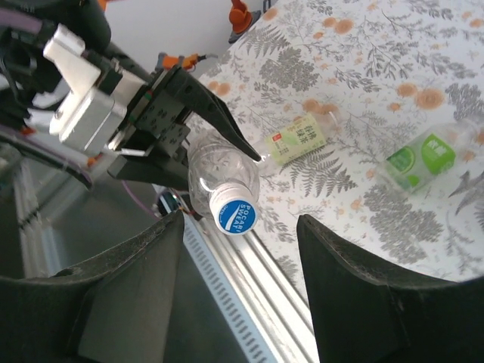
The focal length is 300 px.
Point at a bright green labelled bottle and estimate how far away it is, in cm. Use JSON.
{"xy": [420, 159], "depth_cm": 41.9}
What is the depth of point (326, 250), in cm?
9.6
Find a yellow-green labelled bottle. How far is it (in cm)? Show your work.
Location: (295, 139)
Edge pixels: (287, 126), (303, 155)
Span in pixels = √((303 − 287)² + (155 − 126)²) = 33 px
Physical span ≈ 6.1 cm
Depth = focal length × physical span ÷ span in pixels = 300 × 6.1 ÷ 33 = 55.5 cm
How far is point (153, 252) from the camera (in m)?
0.099
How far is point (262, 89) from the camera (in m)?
0.684
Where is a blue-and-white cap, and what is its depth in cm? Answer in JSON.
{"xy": [233, 215], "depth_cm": 19.5}
